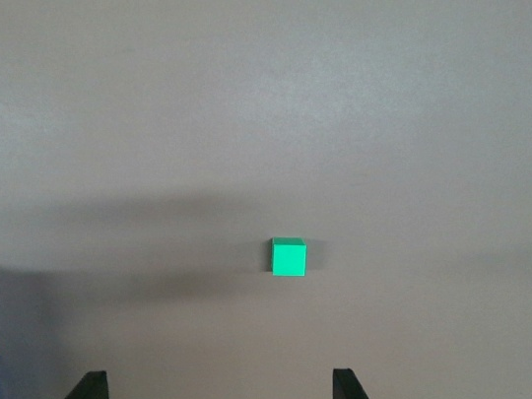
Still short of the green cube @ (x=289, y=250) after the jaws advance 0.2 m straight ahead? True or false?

True.

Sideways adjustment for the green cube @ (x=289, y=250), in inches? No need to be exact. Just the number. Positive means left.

-2

